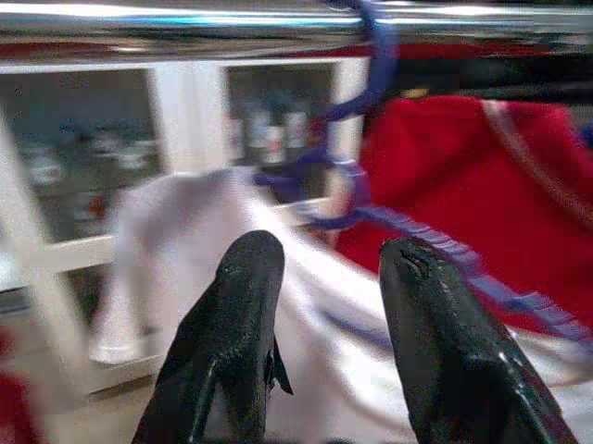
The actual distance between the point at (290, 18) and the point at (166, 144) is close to 629 millimeters.
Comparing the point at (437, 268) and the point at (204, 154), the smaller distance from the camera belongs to the point at (437, 268).
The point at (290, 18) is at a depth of 123 millimeters.
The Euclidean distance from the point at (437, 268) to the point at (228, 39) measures 96 millimeters.
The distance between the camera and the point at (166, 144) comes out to 698 millimeters.
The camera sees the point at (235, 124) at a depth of 784 millimeters.
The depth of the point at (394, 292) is 86 millimeters.
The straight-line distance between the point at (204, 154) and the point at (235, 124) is 101 millimeters.
